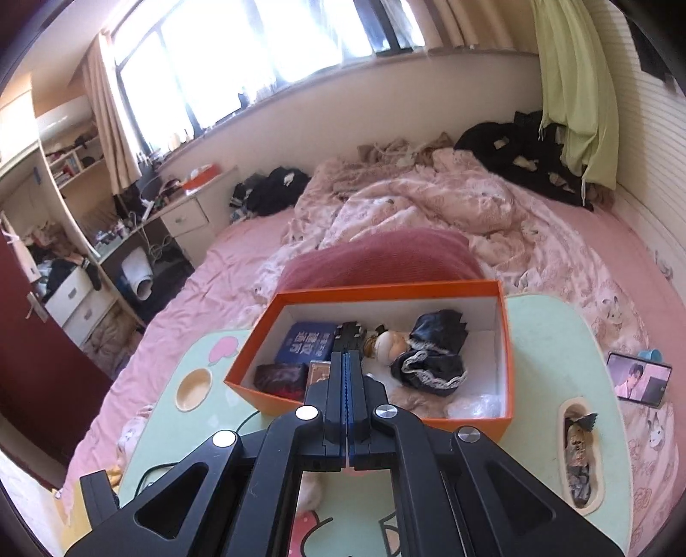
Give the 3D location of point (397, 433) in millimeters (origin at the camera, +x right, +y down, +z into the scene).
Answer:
(15, 41, 66)

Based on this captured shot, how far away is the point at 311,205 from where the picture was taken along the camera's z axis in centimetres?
105.0

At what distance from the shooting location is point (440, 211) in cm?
60.3

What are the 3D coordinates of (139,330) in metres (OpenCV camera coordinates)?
(-1.504, 0.298, 1.515)

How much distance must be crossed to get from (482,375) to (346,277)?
20.3 centimetres

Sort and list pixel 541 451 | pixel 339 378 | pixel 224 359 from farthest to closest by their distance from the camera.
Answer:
pixel 224 359 > pixel 541 451 > pixel 339 378

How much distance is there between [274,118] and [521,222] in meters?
1.267

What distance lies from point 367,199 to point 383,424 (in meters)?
0.657

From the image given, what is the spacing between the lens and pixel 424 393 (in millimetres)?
190

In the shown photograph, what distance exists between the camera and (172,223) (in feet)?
4.223

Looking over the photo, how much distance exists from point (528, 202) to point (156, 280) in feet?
6.321

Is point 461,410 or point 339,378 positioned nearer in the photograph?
point 339,378

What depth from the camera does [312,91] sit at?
1040 mm

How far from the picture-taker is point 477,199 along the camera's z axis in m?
0.570

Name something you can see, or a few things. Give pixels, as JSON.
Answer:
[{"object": "card pack", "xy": [320, 373]}]

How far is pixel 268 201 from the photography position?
128.3 cm

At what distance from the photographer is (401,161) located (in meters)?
1.025

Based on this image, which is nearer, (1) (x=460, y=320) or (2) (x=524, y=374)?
(2) (x=524, y=374)
